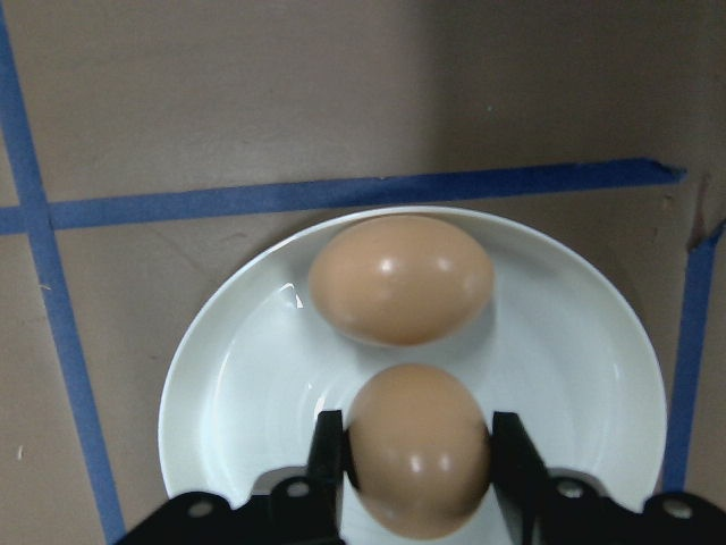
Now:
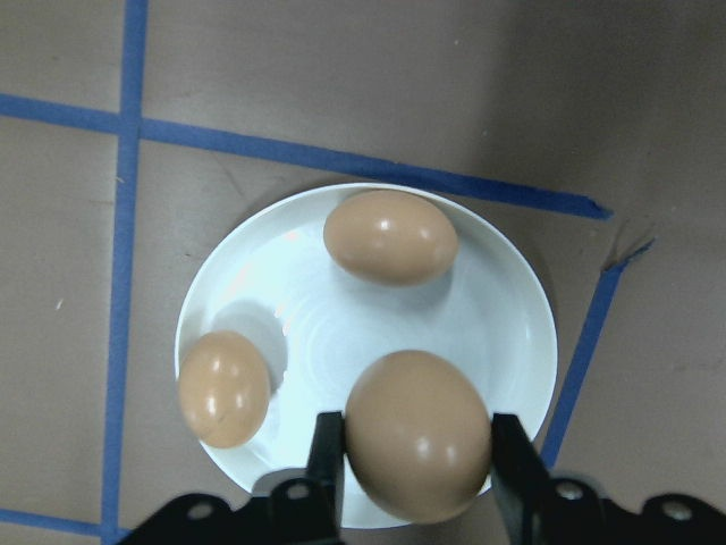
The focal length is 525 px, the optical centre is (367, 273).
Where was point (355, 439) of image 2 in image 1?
moved
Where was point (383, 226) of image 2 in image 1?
[386, 267]
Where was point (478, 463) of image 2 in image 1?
moved
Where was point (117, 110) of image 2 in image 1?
[16, 202]
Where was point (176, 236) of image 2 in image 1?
[132, 339]
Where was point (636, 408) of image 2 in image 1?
out of view
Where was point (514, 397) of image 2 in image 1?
[613, 440]
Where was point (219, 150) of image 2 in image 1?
[155, 219]
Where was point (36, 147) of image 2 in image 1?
out of view
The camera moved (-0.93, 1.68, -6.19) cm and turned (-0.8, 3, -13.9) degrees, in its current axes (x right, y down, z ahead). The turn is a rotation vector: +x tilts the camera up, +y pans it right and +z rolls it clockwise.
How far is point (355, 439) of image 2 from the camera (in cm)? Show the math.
Match in image 1: it moved, so can't triangulate
Depth ≈ 13.8 cm
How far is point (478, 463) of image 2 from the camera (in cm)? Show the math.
Match in image 1: it moved, so can't triangulate
Depth ≈ 13.2 cm
